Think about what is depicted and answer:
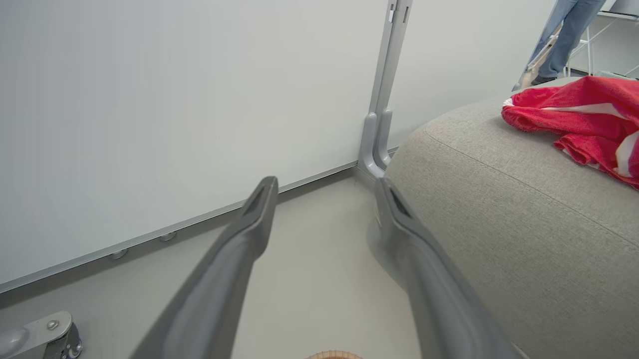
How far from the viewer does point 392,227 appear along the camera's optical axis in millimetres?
86

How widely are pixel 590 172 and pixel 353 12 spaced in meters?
0.49

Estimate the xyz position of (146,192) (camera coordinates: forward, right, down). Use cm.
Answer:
(45.4, -33.1, 4.2)

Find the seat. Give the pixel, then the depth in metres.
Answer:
[499,210], 0.322 metres

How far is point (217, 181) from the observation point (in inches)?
20.91

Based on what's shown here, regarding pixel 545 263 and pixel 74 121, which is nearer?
pixel 545 263

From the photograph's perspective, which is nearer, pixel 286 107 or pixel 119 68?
pixel 119 68

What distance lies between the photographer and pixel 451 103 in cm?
93.2

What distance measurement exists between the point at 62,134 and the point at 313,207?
541 mm

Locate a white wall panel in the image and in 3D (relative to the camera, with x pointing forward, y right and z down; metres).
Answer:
(150, 99), at (0.382, -0.272, -0.114)

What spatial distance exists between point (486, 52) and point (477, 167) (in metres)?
0.78

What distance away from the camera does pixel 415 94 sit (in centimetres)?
78.0

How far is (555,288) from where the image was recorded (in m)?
0.28

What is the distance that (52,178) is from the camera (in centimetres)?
35.6

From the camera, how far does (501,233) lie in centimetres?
31.9

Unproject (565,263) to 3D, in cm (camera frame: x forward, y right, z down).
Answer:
(27.0, 28.7, 10.8)

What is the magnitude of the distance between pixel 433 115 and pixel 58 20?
3.212ft

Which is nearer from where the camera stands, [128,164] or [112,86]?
[112,86]

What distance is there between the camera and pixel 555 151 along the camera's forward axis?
332 millimetres
